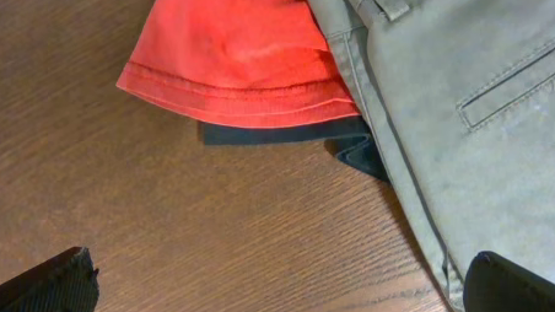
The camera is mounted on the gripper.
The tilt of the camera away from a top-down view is 4°.
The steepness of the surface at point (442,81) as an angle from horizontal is 8°.
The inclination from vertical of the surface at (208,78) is 81°.
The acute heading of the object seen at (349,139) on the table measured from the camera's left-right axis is 11°.
